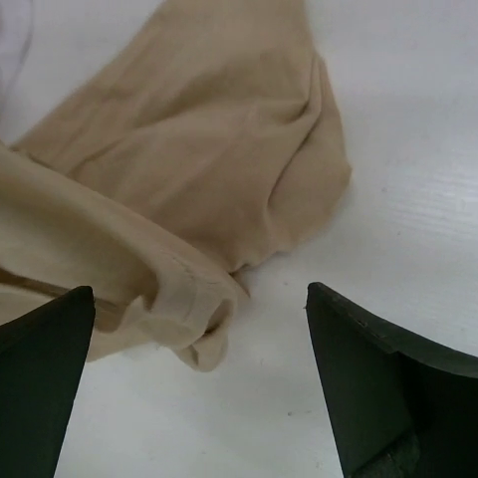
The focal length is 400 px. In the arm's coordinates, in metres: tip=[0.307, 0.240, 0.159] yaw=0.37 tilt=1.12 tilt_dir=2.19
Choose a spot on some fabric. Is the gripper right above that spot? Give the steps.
Fabric: at (193, 161)
Spot straight below the gripper: (299, 301)
Gap right in the image ≈ -0.066 m
Gap up in the image ≈ 0.103 m
Image right, in the arm's axes = (cos(yaw), sin(yaw)) = (cos(0.37), sin(0.37)) = (0.932, 0.362)
Image up, in the arm's axes = (-sin(yaw), cos(yaw)) = (-0.362, 0.932)
Move = gap right × image right + gap up × image up = -0.066 × (0.932, 0.362) + 0.103 × (-0.362, 0.932) = (-0.099, 0.072) m
Target = tip + move = (0.307, 0.240) + (-0.099, 0.072) = (0.208, 0.312) m
Length of the move = √((-0.099)² + 0.072²) = 0.122 m
Lined up (within 0.02 m)? 0.122 ≥ 0.02, so no
